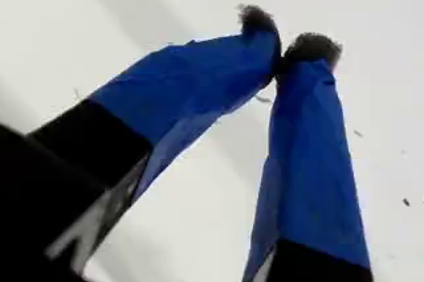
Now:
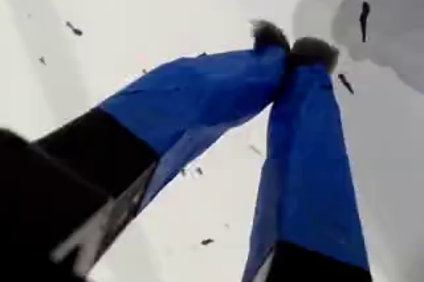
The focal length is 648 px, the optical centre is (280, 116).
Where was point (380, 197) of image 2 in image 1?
out of view
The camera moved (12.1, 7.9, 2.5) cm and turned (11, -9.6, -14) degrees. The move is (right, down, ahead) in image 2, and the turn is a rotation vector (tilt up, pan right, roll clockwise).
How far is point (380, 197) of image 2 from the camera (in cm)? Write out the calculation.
Match in image 1: out of view, so can't triangulate
Estimated depth ≈ 17.6 cm
